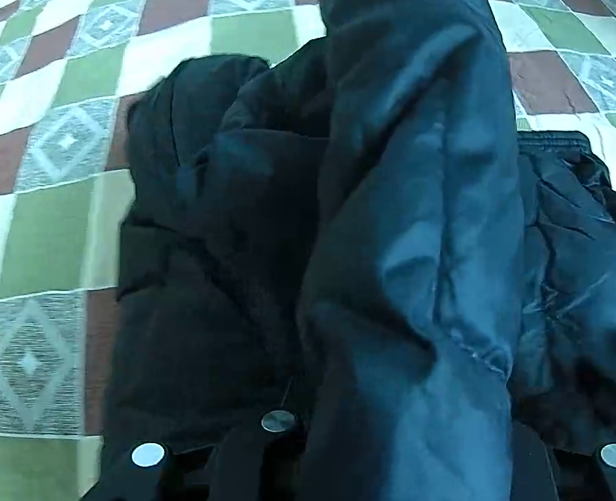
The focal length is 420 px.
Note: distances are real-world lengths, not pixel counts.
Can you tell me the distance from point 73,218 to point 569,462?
1.182 ft

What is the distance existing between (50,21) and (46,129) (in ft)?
0.919

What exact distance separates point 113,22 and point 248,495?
22.85 inches

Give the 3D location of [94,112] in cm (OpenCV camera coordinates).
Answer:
(-22.3, -13.5, 37.9)

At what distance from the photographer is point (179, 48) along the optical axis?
16.41 inches

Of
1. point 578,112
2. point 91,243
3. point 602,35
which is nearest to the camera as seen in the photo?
point 91,243

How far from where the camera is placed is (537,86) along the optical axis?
0.371 metres

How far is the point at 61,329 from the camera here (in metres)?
0.270

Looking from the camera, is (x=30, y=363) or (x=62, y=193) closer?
(x=30, y=363)

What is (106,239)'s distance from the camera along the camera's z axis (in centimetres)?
30.6

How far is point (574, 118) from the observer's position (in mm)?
347

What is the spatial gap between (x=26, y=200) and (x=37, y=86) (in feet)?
0.618

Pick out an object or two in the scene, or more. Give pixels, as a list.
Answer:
- dark navy puffer jacket (591, 274)
- checked bedspread (7, 219)

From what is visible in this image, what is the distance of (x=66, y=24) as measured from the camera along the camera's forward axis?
48.0 cm

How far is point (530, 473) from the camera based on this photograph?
5.8cm

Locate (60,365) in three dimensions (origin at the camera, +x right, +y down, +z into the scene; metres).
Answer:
(-0.179, 0.080, 0.257)

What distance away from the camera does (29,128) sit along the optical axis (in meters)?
0.379
